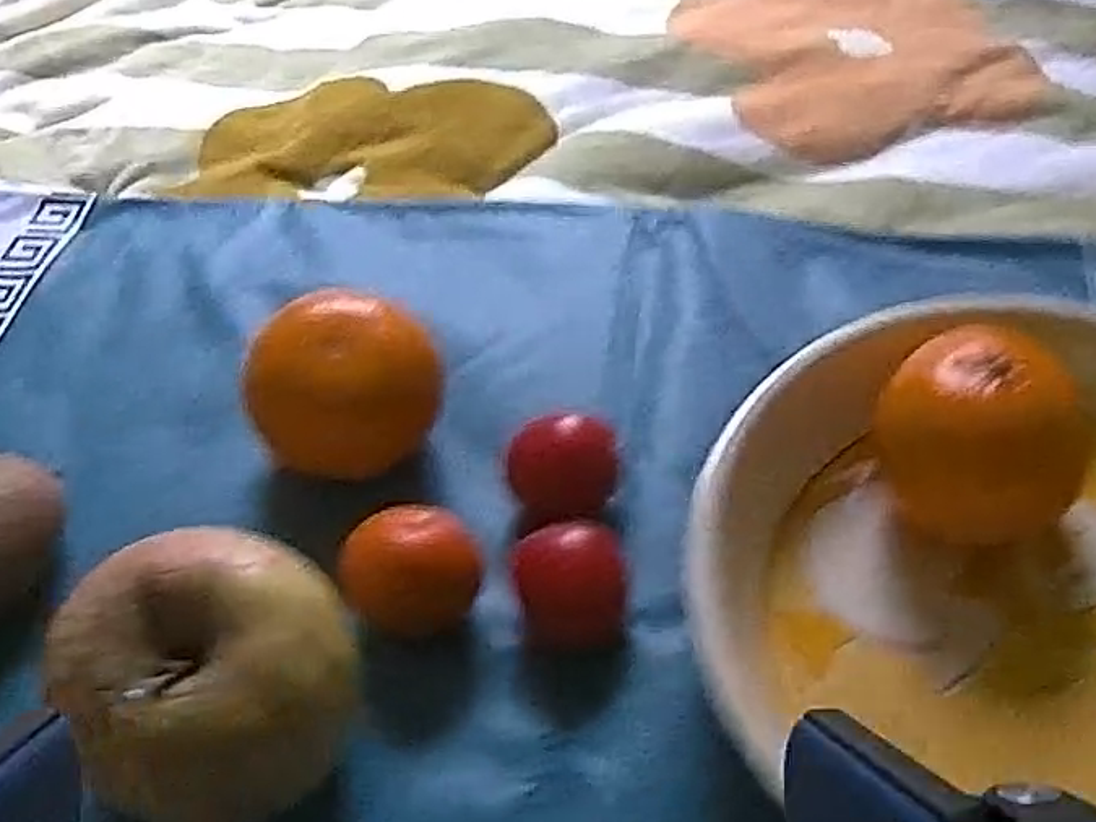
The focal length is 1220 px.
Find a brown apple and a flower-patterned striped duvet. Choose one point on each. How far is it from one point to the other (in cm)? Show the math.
Brown apple: pixel (205, 668), depth ≈ 25.8 cm
Flower-patterned striped duvet: pixel (854, 21), depth ≈ 85.5 cm
Offset across the image ≈ 53.1 cm
Depth offset = 85.5 - 25.8 = 59.7 cm
Distance = sqrt(offset across the image^2 + depth offset^2) = sqrt(53.1^2 + 59.7^2) = 79.9 cm
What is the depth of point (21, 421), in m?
0.40
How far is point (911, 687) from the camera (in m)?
0.28
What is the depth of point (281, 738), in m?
0.25
